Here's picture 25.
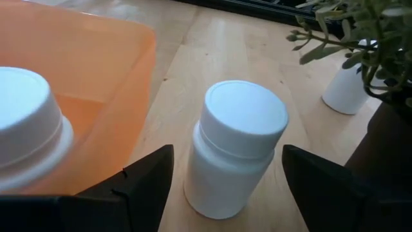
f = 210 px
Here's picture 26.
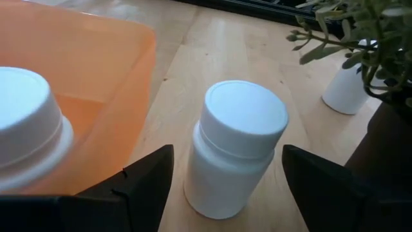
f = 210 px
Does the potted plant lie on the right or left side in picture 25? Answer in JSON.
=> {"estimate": "right"}
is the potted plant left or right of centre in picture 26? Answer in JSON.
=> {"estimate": "right"}
